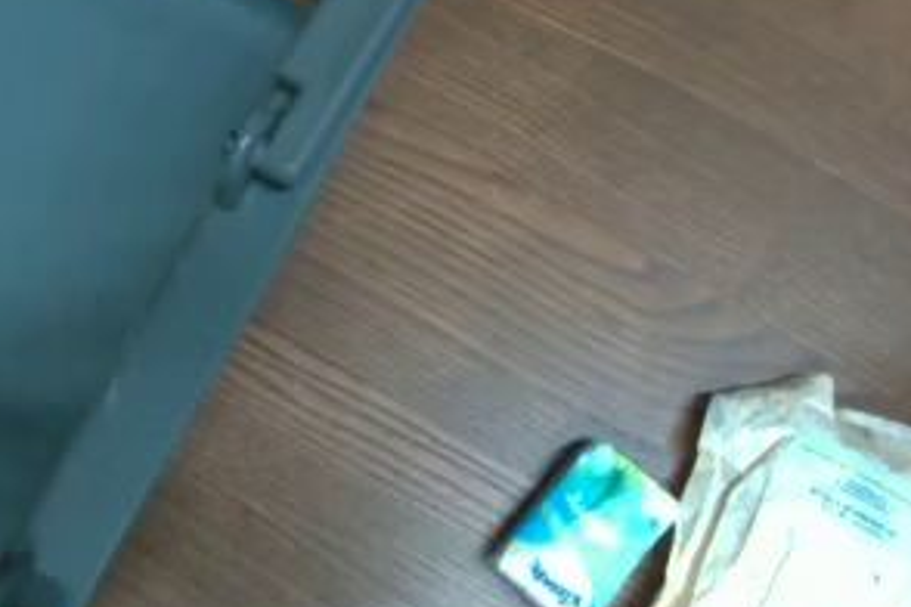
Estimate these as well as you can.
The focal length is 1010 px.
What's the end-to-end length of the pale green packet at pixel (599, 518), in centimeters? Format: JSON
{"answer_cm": 7.3}
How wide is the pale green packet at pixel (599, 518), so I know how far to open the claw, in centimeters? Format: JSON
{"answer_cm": 5.1}
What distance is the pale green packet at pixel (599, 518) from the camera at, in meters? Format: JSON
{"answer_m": 0.440}
